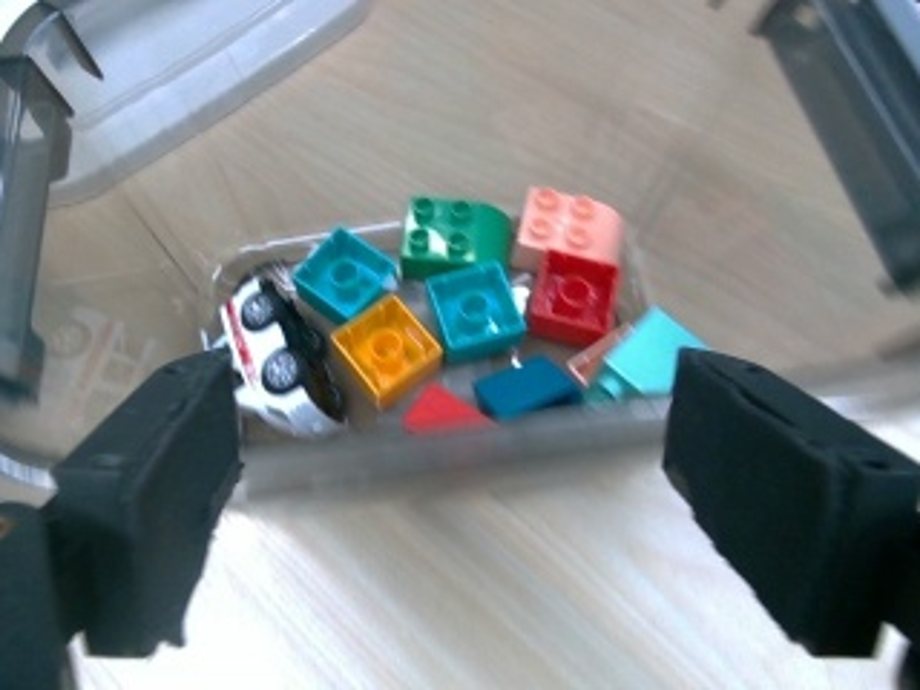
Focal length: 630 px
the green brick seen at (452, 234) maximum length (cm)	4.6
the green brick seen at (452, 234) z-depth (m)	0.269
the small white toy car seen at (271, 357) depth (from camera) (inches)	8.8
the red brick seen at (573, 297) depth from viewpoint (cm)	26.0
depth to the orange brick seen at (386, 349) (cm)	25.6
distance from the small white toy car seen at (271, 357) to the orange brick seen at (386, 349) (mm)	52
